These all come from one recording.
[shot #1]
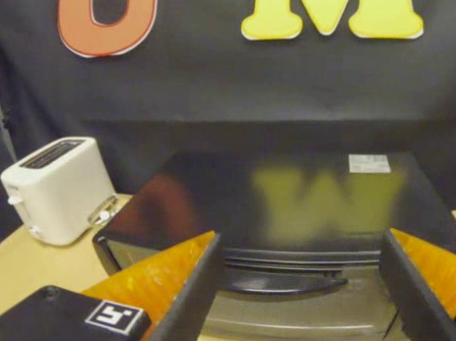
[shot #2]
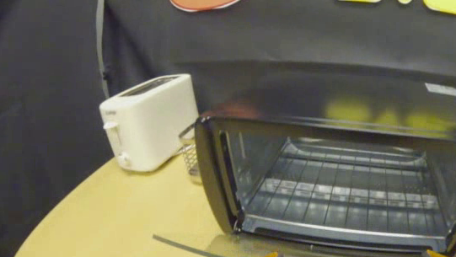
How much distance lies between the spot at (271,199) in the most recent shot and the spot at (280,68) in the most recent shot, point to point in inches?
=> 15.9 inches
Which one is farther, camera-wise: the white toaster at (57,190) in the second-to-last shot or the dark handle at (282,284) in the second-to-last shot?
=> the white toaster
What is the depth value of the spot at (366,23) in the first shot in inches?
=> 18.8 inches
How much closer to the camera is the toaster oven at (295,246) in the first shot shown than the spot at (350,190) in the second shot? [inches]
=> 3.9 inches
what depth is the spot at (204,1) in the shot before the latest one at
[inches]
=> 21.0 inches
